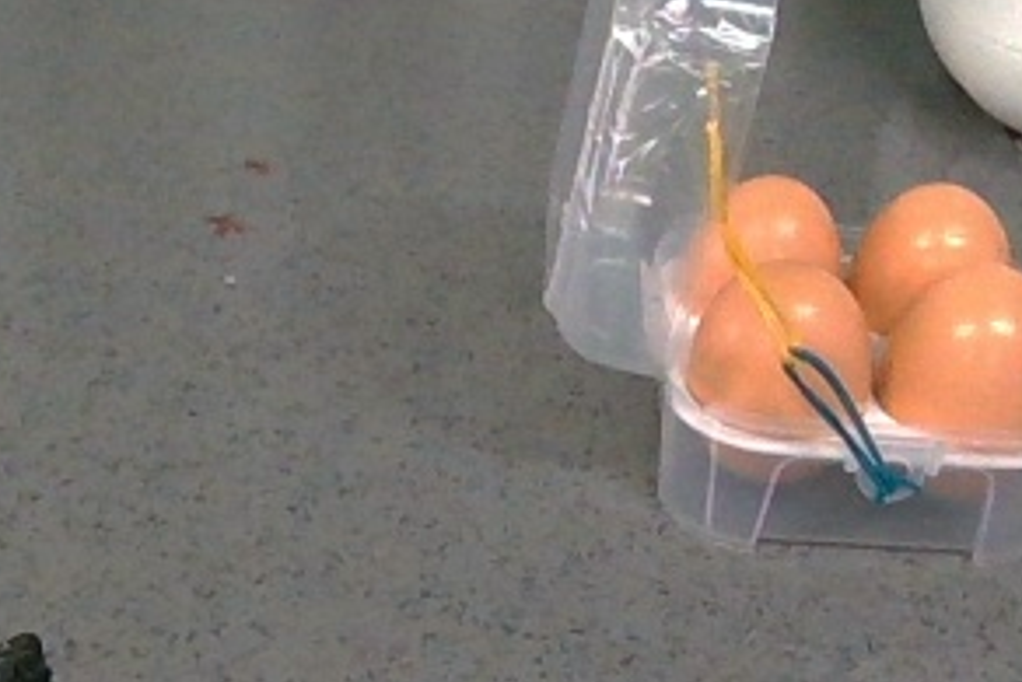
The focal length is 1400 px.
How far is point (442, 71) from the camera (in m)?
0.604
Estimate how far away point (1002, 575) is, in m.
0.326
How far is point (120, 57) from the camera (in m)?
0.598
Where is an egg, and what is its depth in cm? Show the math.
Position in the image: (974, 354)
Endpoints: (971, 267), (971, 435)
Size in the image = 435 - 267 = 168 px
Real size: about 4.0 cm
Distance from the camera = focal length * real size / size in the image = 1400 * 4.0 / 168 = 33.3 cm
